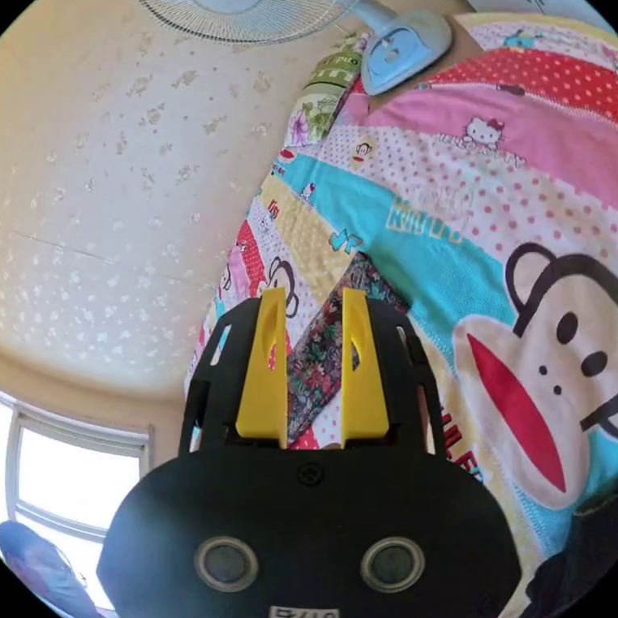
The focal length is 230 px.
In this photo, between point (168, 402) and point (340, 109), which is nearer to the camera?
point (340, 109)

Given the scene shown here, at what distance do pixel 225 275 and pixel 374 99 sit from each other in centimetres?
85.7

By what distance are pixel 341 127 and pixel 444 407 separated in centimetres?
61.9

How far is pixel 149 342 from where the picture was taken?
1148 millimetres

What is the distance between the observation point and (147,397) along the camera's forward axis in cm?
146.9

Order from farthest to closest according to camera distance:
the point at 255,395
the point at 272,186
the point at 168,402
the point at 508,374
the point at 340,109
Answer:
the point at 168,402
the point at 272,186
the point at 340,109
the point at 508,374
the point at 255,395

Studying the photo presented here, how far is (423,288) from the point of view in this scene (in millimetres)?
245

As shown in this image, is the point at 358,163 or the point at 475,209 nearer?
the point at 475,209

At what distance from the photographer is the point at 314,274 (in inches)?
17.28

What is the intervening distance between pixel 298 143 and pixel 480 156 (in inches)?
23.90

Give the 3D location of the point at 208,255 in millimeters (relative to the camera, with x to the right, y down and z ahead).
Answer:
(-459, -239, 956)

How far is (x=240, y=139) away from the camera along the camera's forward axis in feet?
2.24

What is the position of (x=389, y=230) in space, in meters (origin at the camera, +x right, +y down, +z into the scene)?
(0.116, -0.112, 0.300)

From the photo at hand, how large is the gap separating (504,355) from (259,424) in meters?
0.22

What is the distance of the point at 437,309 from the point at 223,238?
3.044 ft

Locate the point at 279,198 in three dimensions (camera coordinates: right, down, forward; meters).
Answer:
(-0.094, -0.348, 0.658)

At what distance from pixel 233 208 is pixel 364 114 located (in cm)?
64.7

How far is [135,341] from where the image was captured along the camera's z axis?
1103 millimetres

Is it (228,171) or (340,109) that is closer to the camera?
(340,109)

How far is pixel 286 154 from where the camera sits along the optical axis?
70.0 centimetres

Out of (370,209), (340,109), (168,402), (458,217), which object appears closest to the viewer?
(458,217)

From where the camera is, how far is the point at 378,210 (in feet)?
1.06

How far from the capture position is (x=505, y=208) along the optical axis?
0.17m
